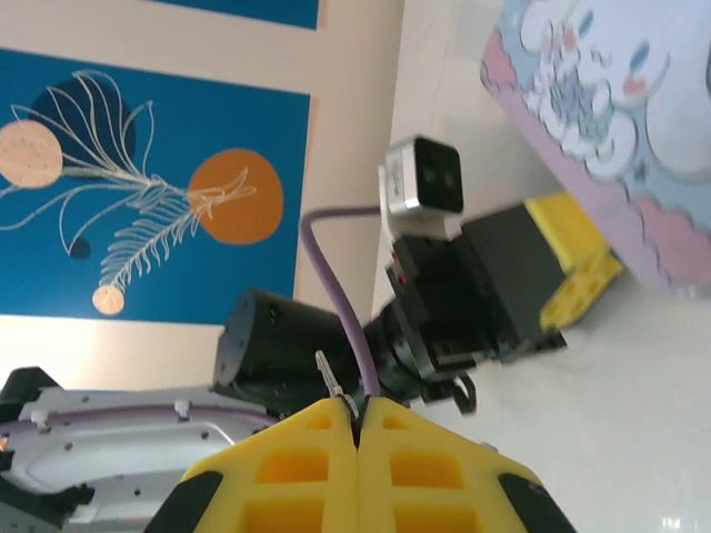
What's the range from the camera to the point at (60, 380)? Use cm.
72.5 centimeters

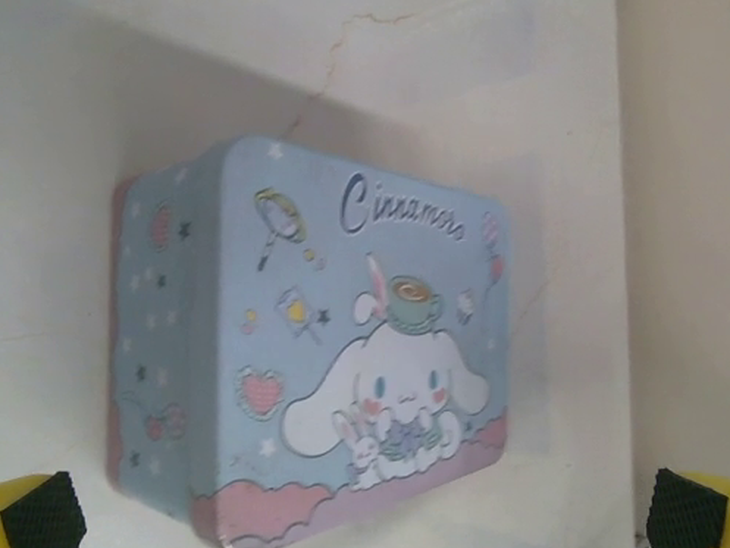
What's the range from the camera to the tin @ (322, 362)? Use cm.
19.4 centimeters

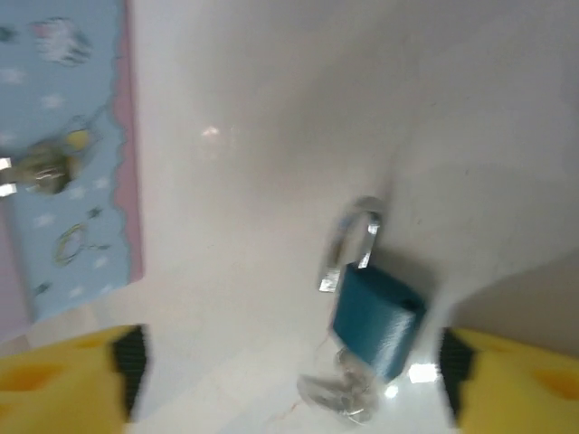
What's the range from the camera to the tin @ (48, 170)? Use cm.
15.3 centimeters

